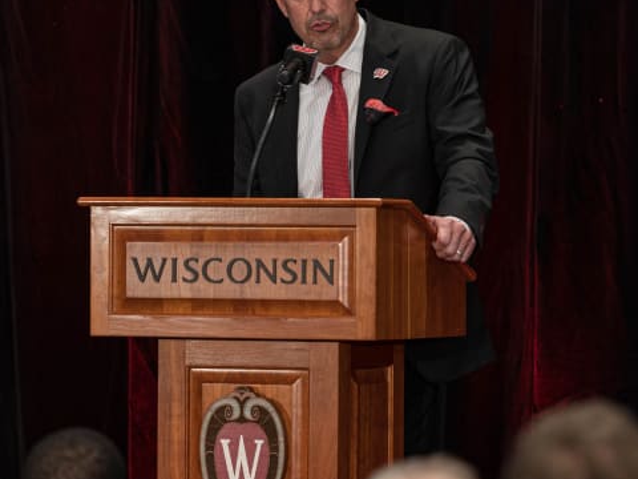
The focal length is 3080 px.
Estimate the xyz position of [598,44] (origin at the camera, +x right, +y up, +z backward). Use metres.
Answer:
(0.79, 0.55, -8.66)

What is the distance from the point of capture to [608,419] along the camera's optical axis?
2696 millimetres

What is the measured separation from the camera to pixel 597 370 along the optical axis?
28.8 ft

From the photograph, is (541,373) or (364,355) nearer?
(364,355)

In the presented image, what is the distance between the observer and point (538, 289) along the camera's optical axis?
8.77 metres

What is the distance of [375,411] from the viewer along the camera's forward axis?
6.05 metres

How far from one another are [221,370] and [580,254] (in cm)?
311

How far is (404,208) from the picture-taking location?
5.65 metres

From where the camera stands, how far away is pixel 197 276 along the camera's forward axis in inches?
222

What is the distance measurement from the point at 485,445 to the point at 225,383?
336 centimetres

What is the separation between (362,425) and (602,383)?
115 inches

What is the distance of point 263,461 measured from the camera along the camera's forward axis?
5646 millimetres

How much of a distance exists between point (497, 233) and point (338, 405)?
11.4ft

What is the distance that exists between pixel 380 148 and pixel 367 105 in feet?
1.14

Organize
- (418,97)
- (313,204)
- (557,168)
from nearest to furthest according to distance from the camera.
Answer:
(313,204)
(418,97)
(557,168)

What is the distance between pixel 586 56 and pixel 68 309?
201 cm

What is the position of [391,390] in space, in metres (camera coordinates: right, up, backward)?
(0.15, -0.30, -6.19)

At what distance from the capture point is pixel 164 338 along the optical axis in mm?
5794

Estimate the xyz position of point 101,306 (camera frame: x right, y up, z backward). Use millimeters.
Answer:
(-409, -126, -5790)

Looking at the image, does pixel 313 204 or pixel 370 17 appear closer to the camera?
pixel 313 204

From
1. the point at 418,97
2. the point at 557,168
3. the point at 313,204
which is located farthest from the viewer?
the point at 557,168

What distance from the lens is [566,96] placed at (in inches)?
342

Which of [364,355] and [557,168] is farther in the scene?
[557,168]
